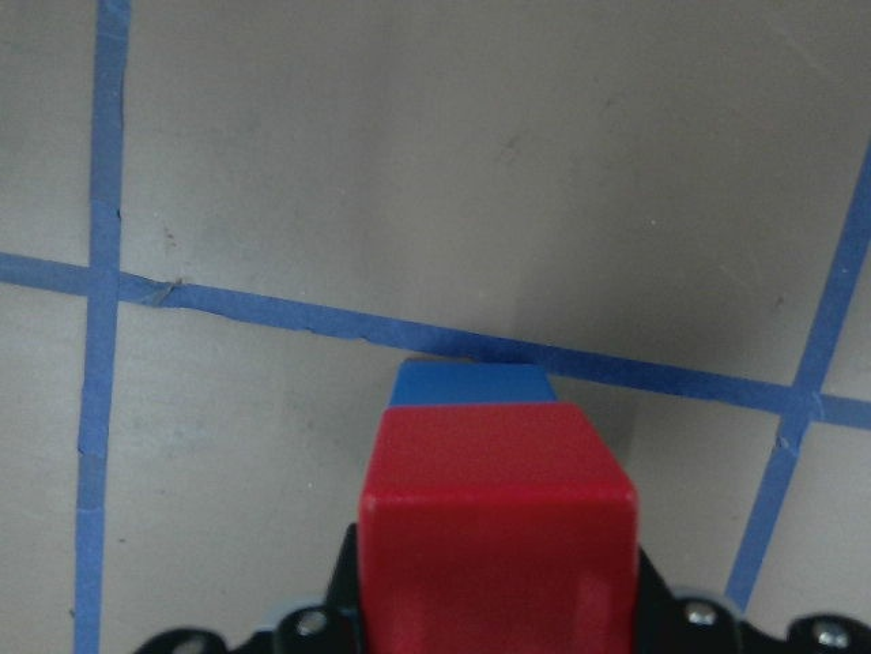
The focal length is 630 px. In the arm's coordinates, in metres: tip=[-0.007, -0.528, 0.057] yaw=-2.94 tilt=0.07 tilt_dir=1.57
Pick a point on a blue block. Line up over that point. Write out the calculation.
Blue block: pixel (425, 382)
Going straight down, the gripper lands at: (484, 555)
Offset right in the picture ~ -0.016 m
Offset up in the picture ~ 0.035 m
Picture right, in the arm's axes = (cos(yaw), sin(yaw)) = (cos(-2.94), sin(-2.94)) = (-0.980, -0.200)
Picture up, in the arm's axes = (-sin(yaw), cos(yaw)) = (0.200, -0.980)
Move = offset right * picture right + offset up * picture up = -0.016 * (-0.980, -0.200) + 0.035 * (0.200, -0.980) = (0.023, -0.031) m
Goal = tip + move = (-0.007, -0.528) + (0.023, -0.031) = (0.016, -0.559) m
Length of the move = sqrt(0.023**2 + (-0.031)**2) = 0.039 m
Lined up already (within 0.02 m)? 0.039 >= 0.02, so no
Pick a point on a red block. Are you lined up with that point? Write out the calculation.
Red block: pixel (497, 544)
Going straight down, the gripper lands at: (484, 555)
Offset right in the picture ~ 0.000 m
Offset up in the picture ~ 0.024 m
Picture right, in the arm's axes = (cos(yaw), sin(yaw)) = (cos(-2.94), sin(-2.94)) = (-0.980, -0.200)
Picture up, in the arm's axes = (-sin(yaw), cos(yaw)) = (0.200, -0.980)
Move = offset right * picture right + offset up * picture up = 0.000 * (-0.980, -0.200) + 0.024 * (0.200, -0.980) = (0.005, -0.024) m
Goal = tip + move = (-0.007, -0.528) + (0.005, -0.024) = (-0.002, -0.552) m
Length of the move = sqrt(0.005**2 + (-0.024)**2) = 0.025 m
Lined up (within 0.02 m)? 0.025 >= 0.02, so no
